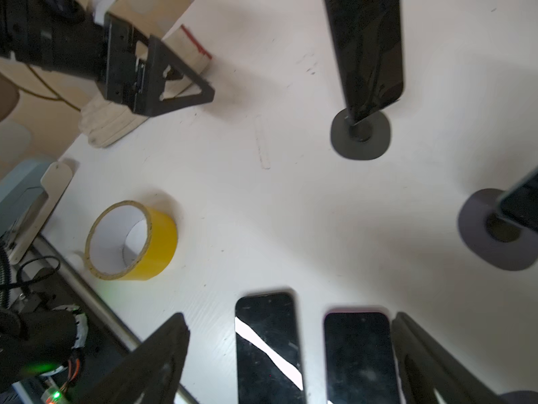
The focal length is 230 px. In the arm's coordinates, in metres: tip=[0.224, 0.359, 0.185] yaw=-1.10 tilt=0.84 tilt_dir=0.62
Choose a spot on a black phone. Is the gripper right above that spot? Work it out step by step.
Black phone: at (359, 357)
Where the gripper would land: (312, 304)
Error right in the image ≈ 0.047 m
Error up in the image ≈ -0.045 m
Image right, in the arm's axes = (cos(yaw), sin(yaw)) = (cos(-1.10), sin(-1.10)) = (0.454, -0.891)
Image up, in the arm's axes = (-sin(yaw), cos(yaw)) = (0.891, 0.454)
Move = error right × image right + error up × image up = 0.047 × (0.454, -0.891) + (-0.045) × (0.891, 0.454) = (-0.019, -0.062) m
Target = tip + move = (0.224, 0.359) + (-0.019, -0.062) = (0.205, 0.297) m
Length of the move = √((-0.019)² + (-0.062)²) = 0.065 m
Lined up (within 0.02 m)? 0.065 ≥ 0.02, so no
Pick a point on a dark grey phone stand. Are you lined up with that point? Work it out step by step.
Dark grey phone stand: at (359, 140)
Where the gripper would land: (312, 304)
Error right in the image ≈ 0.071 m
Error up in the image ≈ 0.193 m
Image right, in the arm's axes = (cos(yaw), sin(yaw)) = (cos(-1.10), sin(-1.10)) = (0.454, -0.891)
Image up, in the arm's axes = (-sin(yaw), cos(yaw)) = (0.891, 0.454)
Move = error right × image right + error up × image up = 0.071 × (0.454, -0.891) + 0.193 × (0.891, 0.454) = (0.204, 0.024) m
Target = tip + move = (0.224, 0.359) + (0.204, 0.024) = (0.428, 0.383) m
Length of the move = √(0.204² + 0.024²) = 0.205 m
Lined up (within 0.02 m)? 0.205 ≥ 0.02, so no
